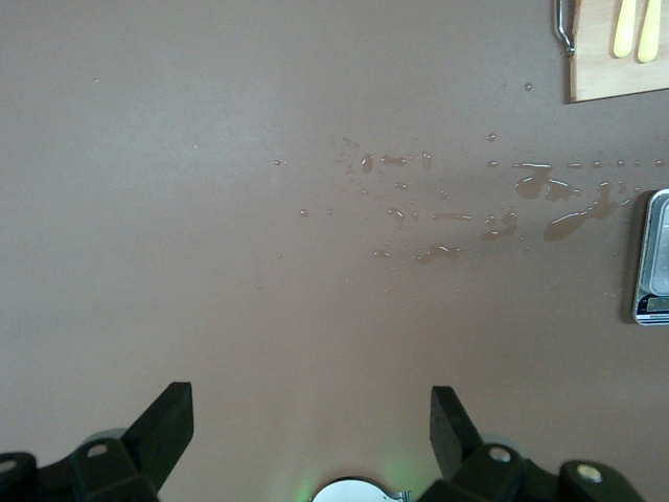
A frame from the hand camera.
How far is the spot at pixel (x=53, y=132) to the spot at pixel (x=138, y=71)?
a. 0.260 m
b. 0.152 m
b. 0.152 m
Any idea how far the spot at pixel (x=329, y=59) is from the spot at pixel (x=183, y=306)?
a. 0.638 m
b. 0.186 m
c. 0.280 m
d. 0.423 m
d. 0.423 m
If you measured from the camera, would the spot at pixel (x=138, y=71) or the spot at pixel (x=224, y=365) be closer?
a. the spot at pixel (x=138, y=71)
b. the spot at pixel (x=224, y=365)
a. the spot at pixel (x=138, y=71)
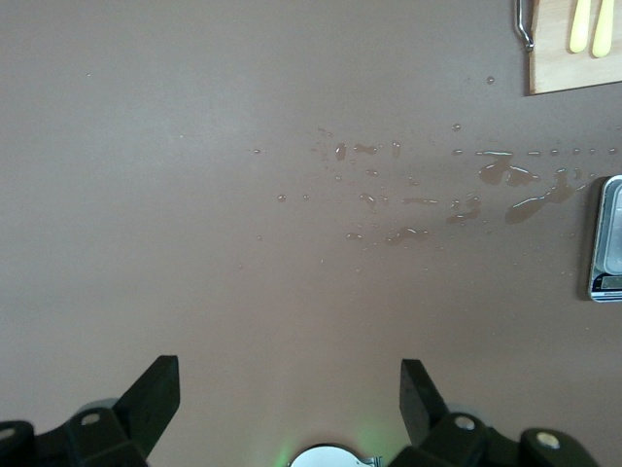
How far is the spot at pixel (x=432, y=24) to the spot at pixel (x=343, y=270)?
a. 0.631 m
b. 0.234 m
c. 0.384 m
c. 0.384 m
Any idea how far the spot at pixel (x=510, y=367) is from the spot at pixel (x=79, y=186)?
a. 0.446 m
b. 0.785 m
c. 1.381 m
b. 0.785 m
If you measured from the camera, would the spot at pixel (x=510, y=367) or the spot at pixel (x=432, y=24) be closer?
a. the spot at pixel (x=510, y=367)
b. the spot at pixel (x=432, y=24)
b. the spot at pixel (x=432, y=24)
